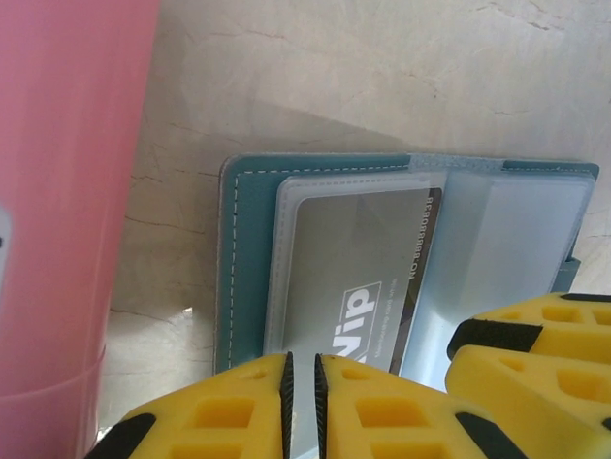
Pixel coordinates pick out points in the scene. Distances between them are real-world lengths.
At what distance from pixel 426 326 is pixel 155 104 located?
0.360ft

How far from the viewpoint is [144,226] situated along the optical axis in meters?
0.09

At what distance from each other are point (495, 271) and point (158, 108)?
117 mm

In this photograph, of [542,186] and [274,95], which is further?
[542,186]

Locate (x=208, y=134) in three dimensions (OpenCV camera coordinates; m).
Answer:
(-0.023, -0.022, 0.089)

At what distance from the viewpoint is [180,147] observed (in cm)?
8.7

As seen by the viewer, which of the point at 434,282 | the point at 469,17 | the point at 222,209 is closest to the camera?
the point at 222,209

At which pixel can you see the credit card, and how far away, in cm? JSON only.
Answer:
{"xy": [356, 259], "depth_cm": 10.3}

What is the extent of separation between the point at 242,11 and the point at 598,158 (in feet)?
0.52

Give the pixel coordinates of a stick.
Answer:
(55, 240)

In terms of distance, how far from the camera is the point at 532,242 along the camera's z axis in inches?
5.36

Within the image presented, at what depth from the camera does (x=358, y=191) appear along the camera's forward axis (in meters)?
0.10

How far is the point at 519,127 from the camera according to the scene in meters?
0.13

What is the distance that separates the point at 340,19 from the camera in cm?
9.2

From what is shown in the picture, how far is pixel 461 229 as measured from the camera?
0.401ft

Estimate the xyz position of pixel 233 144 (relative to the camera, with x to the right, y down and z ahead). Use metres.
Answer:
(-0.018, -0.021, 0.092)

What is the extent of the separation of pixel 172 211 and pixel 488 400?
0.09 meters

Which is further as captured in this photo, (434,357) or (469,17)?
(434,357)

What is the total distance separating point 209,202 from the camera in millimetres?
95
